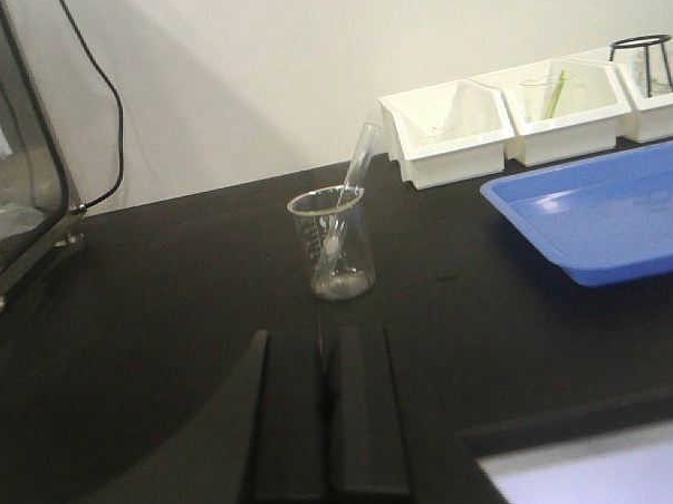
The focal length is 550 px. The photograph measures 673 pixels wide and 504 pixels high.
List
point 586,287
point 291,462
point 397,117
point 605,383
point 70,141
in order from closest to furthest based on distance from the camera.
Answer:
point 291,462
point 605,383
point 586,287
point 397,117
point 70,141

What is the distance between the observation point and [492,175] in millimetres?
799

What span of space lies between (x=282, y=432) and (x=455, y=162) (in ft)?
2.432

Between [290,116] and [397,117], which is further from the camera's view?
[290,116]

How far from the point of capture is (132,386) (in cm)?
49.5

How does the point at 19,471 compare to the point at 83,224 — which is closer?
the point at 19,471

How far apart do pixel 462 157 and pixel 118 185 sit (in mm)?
650

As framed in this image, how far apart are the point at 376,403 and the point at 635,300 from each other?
0.441 meters

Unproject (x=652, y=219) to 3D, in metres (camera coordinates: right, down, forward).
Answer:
(0.329, -0.035, 0.586)

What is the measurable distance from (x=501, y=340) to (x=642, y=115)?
498mm

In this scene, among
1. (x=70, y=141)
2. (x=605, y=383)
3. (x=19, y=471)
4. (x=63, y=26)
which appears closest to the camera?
(x=605, y=383)

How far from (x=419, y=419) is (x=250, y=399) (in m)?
0.027

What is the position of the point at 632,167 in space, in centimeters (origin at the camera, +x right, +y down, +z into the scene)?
(35.7, -10.2, 67.5)

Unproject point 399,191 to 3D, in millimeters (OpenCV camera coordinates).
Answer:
(94, -90, 821)

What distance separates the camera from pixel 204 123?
1.021 metres

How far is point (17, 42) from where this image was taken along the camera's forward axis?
0.839m

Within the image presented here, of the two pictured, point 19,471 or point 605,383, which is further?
point 19,471

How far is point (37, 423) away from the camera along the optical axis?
47.4 cm

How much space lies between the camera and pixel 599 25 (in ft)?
3.252

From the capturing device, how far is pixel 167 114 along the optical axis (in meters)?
1.011

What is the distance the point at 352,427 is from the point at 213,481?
2.3cm

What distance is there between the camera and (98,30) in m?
0.953

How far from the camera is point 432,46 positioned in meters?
0.990
